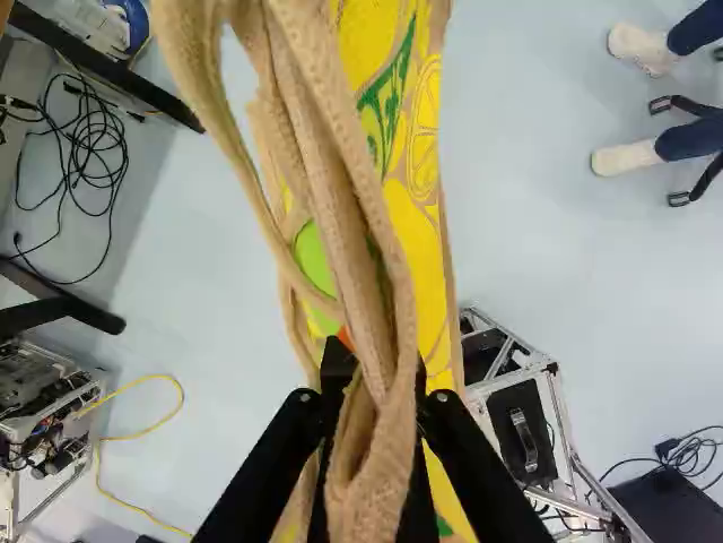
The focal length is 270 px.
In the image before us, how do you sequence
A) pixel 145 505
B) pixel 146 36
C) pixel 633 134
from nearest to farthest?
pixel 146 36 → pixel 633 134 → pixel 145 505

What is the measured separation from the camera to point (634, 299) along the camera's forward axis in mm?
1162

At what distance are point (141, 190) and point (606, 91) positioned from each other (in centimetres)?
181.6

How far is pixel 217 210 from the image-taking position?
1045mm

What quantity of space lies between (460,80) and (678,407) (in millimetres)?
1840

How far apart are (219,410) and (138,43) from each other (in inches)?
56.24

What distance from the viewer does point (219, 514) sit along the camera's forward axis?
0.08 m

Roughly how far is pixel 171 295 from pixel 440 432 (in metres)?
1.30

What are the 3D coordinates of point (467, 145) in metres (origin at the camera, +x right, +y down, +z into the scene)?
(0.360, -0.520, 1.021)

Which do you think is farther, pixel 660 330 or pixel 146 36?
pixel 660 330

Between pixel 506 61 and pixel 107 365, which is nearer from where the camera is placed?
pixel 506 61

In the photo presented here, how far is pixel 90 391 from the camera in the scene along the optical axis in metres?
1.03

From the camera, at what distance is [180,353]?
1.15m

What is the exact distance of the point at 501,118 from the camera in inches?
39.58

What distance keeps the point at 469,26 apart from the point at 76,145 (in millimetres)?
1519

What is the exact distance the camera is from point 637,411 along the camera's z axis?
127.1 cm

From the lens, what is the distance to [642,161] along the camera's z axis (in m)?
0.97

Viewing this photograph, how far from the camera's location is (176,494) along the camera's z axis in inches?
50.85

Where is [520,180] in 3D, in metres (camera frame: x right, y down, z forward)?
(0.579, -0.398, 1.051)

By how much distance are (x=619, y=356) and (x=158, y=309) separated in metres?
2.03

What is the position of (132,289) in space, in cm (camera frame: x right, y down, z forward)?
(-98.2, 2.8, 109.1)

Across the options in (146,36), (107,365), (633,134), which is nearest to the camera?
(146,36)

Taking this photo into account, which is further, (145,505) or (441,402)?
(145,505)
